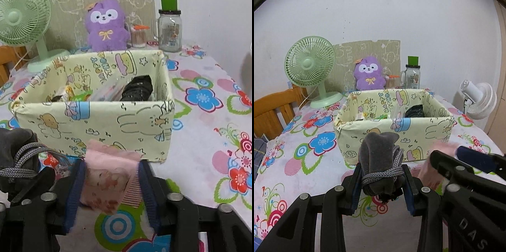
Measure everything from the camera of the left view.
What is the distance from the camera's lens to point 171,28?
1.514ft

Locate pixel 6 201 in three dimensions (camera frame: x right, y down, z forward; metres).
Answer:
(-0.170, 0.113, 0.187)

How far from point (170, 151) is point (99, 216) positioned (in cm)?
13.0

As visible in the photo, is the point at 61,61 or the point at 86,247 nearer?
the point at 86,247

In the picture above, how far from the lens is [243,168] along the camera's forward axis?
7.92 inches

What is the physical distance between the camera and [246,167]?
0.20m

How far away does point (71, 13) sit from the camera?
53.4 centimetres

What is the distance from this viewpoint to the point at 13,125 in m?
0.31

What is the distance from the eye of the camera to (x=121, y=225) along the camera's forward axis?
17.0cm

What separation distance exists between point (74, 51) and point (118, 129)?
21.74 inches

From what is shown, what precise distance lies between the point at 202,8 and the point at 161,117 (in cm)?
63.4

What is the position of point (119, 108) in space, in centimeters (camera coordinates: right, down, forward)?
(-0.6, -1.7, 16.4)

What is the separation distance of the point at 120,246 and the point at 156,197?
0.12 meters

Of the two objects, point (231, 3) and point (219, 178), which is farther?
point (231, 3)

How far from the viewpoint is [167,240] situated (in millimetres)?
152

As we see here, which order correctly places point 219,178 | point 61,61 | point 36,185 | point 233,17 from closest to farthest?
point 36,185 < point 219,178 < point 61,61 < point 233,17

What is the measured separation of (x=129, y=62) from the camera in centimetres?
28.0

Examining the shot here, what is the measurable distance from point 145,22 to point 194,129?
50.7 centimetres

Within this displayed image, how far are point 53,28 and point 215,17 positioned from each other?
0.68 meters

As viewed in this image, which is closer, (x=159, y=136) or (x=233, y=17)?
(x=159, y=136)

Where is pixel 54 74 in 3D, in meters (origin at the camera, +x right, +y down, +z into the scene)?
(-0.127, -0.092, 0.278)

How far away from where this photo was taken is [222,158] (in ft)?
0.72

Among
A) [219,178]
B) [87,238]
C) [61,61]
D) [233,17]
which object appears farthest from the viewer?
[233,17]
